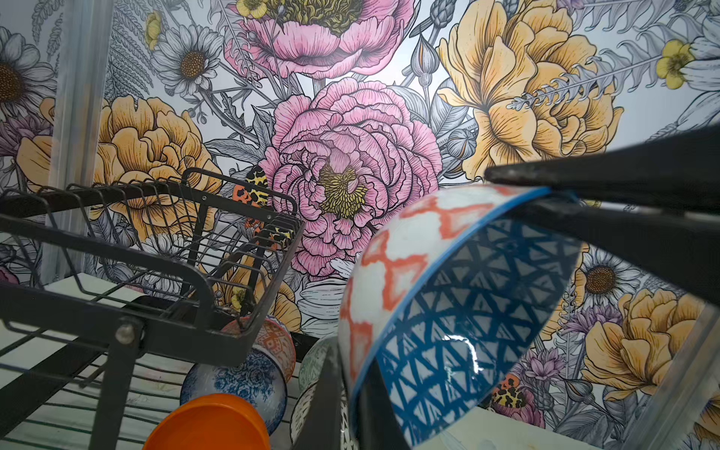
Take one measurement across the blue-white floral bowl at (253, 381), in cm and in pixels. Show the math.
True span ≈ 11.3 cm
Opposite edges: (191, 367), (286, 399)
Span in the image = √((286 − 191)² + (399 − 367)²) = 100 px
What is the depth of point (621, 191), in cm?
6.1
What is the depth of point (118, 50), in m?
0.447
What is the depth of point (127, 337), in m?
0.115
